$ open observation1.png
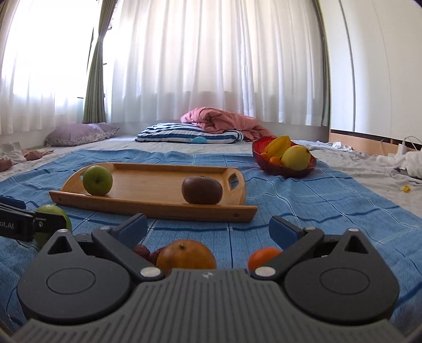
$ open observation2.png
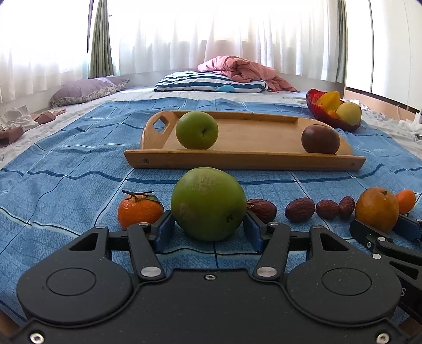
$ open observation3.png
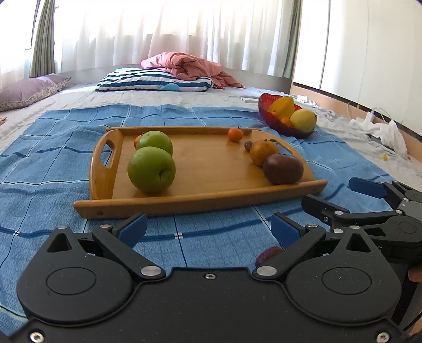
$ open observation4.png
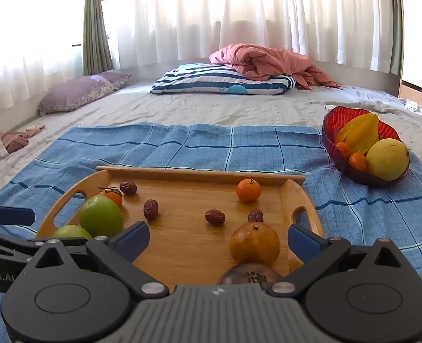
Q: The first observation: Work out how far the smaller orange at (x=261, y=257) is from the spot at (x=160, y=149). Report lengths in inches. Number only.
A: 34
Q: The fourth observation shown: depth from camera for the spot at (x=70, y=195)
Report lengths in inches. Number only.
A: 12
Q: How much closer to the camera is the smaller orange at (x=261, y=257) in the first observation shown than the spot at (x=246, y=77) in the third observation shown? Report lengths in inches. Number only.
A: 60
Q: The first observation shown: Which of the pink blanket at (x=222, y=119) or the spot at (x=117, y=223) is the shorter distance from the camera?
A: spot at (x=117, y=223)
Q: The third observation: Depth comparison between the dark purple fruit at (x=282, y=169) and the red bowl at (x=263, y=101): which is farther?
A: red bowl
